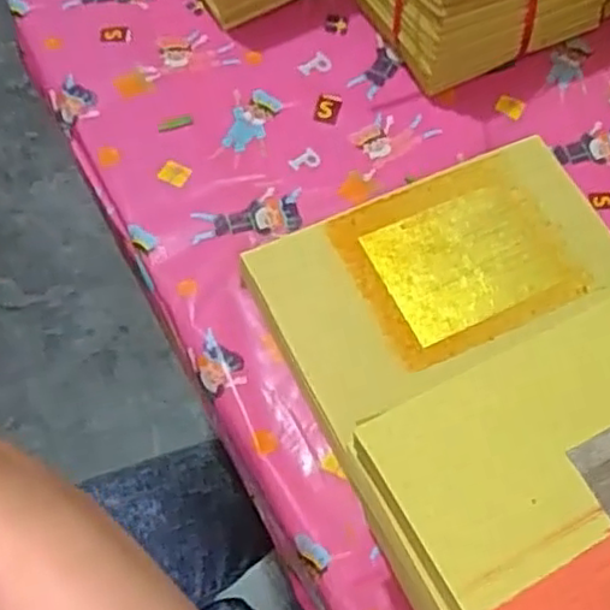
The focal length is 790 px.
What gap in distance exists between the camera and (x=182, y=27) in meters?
0.65

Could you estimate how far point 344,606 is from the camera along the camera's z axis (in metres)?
0.44

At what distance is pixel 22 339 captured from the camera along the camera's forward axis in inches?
54.54

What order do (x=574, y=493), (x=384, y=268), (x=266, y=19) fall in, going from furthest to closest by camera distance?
(x=266, y=19)
(x=384, y=268)
(x=574, y=493)

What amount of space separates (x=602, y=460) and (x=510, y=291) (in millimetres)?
192

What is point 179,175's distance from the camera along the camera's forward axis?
592mm

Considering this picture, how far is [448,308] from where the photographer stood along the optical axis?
0.50 meters

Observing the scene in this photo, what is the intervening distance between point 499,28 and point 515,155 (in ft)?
0.34

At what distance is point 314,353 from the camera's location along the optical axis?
19.32 inches

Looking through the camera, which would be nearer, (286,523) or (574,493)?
(574,493)

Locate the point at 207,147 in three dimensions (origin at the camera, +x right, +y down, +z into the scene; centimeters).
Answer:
(-6.9, -11.3, 60.0)

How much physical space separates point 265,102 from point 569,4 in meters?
0.24

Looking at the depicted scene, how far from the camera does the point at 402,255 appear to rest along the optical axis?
518 mm

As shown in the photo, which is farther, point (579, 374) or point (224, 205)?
point (224, 205)

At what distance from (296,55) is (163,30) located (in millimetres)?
107

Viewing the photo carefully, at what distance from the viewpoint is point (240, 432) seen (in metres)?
0.49

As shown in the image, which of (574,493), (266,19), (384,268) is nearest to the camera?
(574,493)

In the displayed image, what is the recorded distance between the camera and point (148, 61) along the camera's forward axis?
25.20 inches

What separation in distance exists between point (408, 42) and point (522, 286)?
22.0 centimetres

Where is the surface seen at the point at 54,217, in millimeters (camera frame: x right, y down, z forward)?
(-442, -152, 1496)

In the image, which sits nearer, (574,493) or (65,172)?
(574,493)

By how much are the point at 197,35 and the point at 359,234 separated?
235 mm

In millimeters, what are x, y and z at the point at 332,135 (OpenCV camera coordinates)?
(23, -125, 602)
